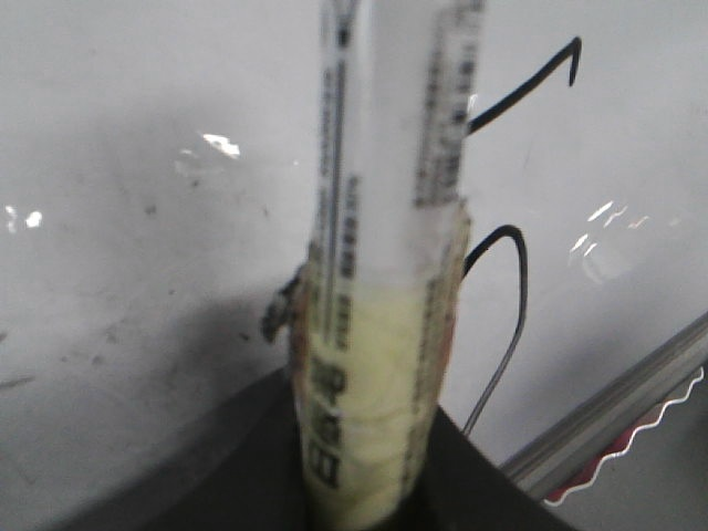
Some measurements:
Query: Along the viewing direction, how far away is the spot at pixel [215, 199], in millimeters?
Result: 100 millimeters
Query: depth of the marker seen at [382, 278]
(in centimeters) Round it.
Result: 6 centimeters
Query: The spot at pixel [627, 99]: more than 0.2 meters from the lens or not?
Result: No
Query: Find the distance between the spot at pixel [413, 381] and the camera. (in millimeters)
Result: 64 millimeters
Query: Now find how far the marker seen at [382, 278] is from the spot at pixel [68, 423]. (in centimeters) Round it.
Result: 7 centimeters
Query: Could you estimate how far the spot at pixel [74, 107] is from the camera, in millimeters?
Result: 86 millimeters
